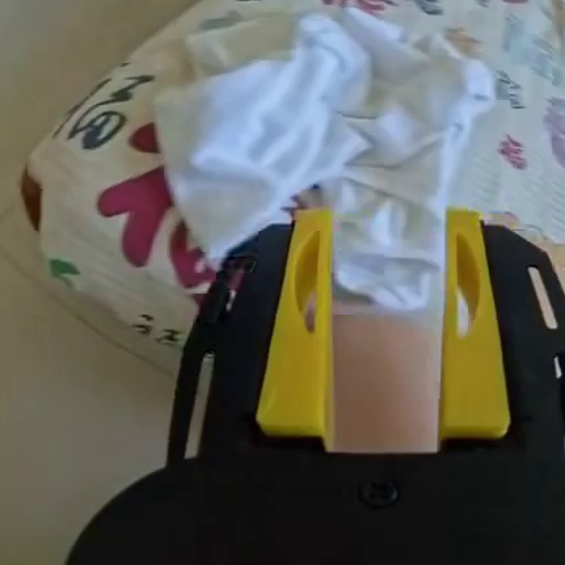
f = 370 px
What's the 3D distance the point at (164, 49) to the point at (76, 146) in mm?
166 mm.
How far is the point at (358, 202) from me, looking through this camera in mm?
406 mm.
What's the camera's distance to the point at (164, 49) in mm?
404 mm.
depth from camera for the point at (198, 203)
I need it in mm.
362 mm.
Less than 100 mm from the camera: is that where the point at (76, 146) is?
No.
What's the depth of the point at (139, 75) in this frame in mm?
390 mm.
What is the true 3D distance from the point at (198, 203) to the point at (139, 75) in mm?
189 mm.
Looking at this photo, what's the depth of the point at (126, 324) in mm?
414 mm.
